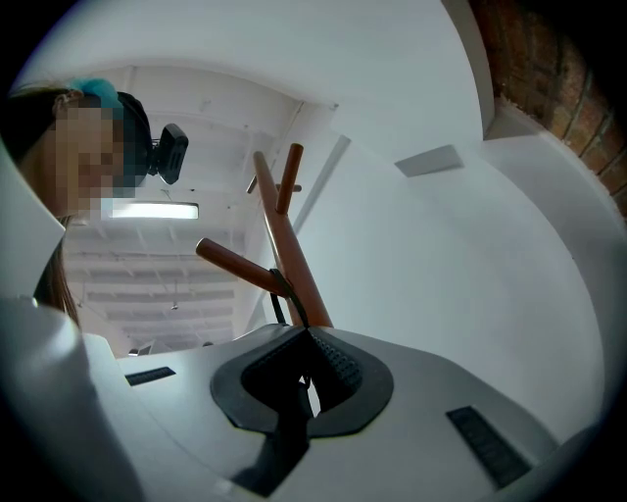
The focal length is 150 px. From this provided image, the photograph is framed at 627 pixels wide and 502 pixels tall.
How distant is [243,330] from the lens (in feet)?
10.821

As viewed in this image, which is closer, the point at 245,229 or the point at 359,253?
the point at 359,253

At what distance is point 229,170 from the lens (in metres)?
1.602

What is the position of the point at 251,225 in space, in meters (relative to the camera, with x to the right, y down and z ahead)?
(-1.041, -0.428, 2.358)

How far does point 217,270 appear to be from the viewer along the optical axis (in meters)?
3.020

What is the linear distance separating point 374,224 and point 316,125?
93.8cm

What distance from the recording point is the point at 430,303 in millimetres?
450

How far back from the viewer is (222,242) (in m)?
2.617

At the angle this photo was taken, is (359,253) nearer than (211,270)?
Yes

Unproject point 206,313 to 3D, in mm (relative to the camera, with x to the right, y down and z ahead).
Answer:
(-3363, 1974, 3849)

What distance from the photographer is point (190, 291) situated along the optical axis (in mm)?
3115

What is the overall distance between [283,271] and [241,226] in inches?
105.35

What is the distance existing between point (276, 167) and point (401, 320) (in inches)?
70.50

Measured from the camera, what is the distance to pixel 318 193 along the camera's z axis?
40.41 inches

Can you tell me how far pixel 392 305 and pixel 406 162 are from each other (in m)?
0.573

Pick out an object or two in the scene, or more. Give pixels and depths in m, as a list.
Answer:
- peg [235, 266]: 0.119 m
- strap [294, 299]: 0.119 m

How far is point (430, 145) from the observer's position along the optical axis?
0.328 m

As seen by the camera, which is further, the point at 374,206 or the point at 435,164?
the point at 374,206
